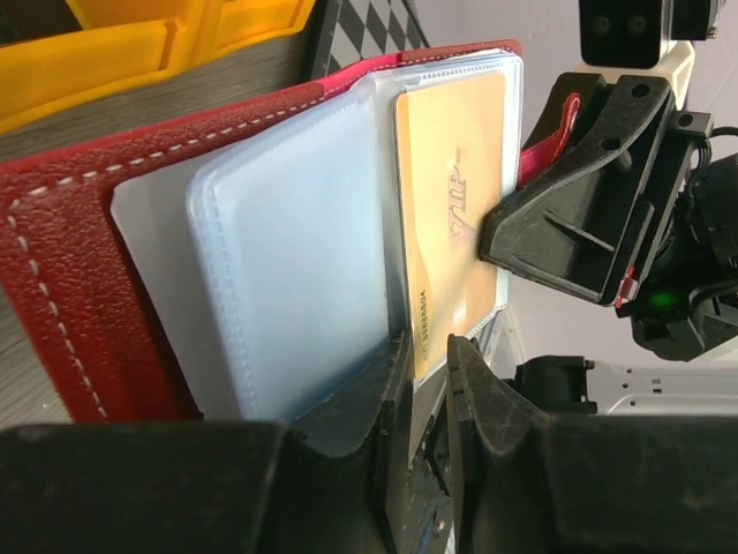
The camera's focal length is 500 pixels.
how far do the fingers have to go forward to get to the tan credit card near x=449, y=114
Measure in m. about 0.036 m
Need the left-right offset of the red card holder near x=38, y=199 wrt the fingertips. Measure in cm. left 5.2 cm
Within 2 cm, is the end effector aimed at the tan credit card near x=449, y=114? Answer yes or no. no
